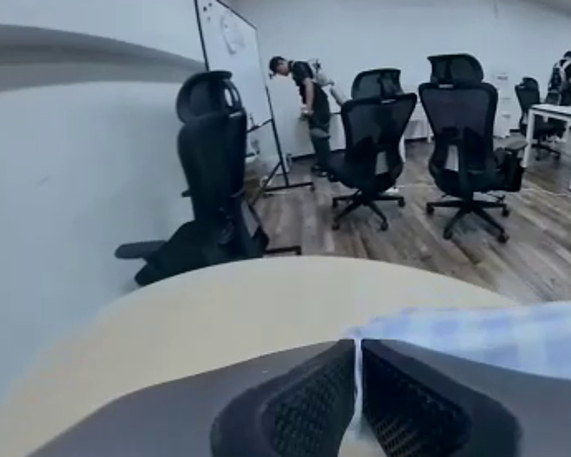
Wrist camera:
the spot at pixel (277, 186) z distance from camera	291.8 centimeters
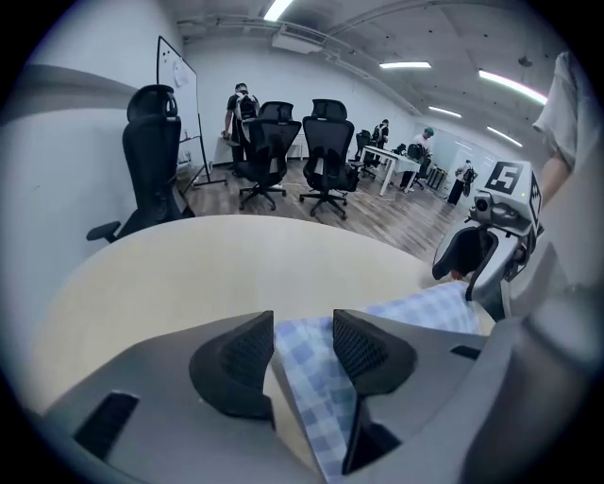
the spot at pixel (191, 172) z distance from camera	185.6 centimeters
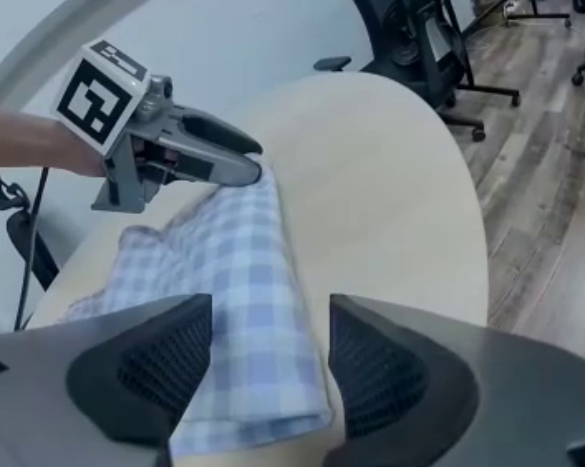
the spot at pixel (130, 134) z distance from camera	16.0 centimeters
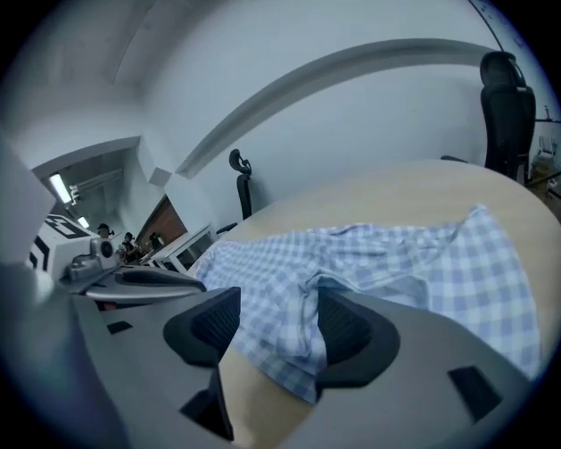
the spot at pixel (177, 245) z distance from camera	113.9 centimeters
